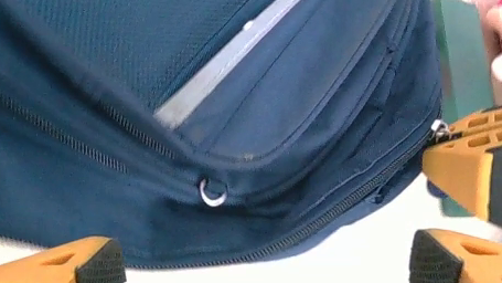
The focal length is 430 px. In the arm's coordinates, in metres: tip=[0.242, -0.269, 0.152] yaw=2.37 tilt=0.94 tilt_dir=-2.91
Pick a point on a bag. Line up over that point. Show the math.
Bag: at (173, 58)
Going straight down, the gripper lands at: (121, 239)
Error right in the image ≈ 0.007 m
Error up in the image ≈ 0.069 m
Image right, in the arm's axes = (cos(yaw), sin(yaw)) = (cos(2.37), sin(2.37)) = (-0.717, 0.697)
Image up, in the arm's axes = (-sin(yaw), cos(yaw)) = (-0.697, -0.717)
Move = error right * image right + error up * image up = 0.007 * (-0.717, 0.697) + 0.069 * (-0.697, -0.717) = (-0.053, -0.045) m
New position = tip + move = (0.242, -0.269) + (-0.053, -0.045) = (0.189, -0.314) m
Distance to move = sqrt((-0.053)^2 + (-0.045)^2) = 0.070 m
Already lined up (within 0.02 m)? 0.070 >= 0.02, so no
